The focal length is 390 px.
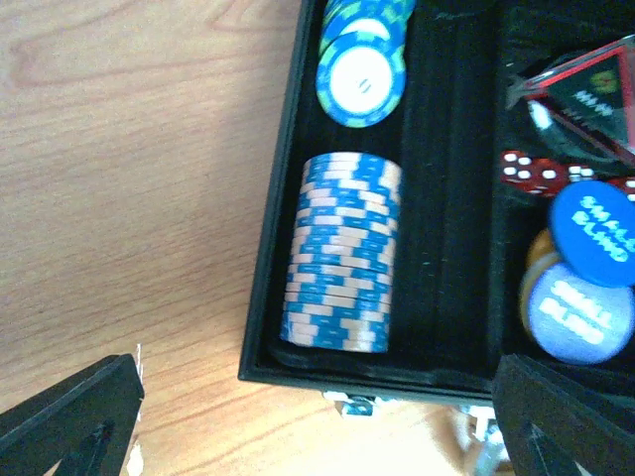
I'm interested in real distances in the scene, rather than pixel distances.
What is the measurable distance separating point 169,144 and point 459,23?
161 millimetres

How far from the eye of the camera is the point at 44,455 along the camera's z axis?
64 mm

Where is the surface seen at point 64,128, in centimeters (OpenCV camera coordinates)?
(-11.2, -5.0, 17.3)

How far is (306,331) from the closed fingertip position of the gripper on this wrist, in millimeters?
39

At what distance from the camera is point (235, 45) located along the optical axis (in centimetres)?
19.2

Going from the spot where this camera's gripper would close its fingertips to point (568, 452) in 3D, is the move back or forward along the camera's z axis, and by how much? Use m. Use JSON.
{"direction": "back", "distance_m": 0.027}

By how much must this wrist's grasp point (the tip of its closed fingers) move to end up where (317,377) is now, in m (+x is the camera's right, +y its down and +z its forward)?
(0.001, 0.013, 0.039)

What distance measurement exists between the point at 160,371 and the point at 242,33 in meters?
0.16

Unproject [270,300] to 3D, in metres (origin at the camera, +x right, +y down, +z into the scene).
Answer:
(-0.016, 0.023, 0.146)

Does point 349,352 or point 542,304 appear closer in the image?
point 349,352

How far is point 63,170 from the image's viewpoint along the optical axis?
169mm

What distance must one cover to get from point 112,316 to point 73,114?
3.67 inches

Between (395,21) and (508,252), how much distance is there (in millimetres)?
115

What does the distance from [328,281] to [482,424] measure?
89 millimetres

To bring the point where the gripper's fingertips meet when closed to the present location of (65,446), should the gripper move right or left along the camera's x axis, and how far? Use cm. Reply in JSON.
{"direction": "left", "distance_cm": 4.6}

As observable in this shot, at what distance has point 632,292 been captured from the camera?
0.587 feet

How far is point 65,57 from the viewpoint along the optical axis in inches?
7.03

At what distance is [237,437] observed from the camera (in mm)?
160

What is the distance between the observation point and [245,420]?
161 millimetres

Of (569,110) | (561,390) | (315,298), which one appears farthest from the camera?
(569,110)

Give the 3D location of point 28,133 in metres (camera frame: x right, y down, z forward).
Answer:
(-0.126, -0.047, 0.170)

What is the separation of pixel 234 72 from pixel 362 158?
0.09 m

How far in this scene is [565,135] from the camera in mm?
191

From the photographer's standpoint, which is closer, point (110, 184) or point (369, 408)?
point (369, 408)

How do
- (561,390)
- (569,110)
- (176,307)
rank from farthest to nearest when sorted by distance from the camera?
(569,110) > (176,307) > (561,390)

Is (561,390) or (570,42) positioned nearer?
(561,390)

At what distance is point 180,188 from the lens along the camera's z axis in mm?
175
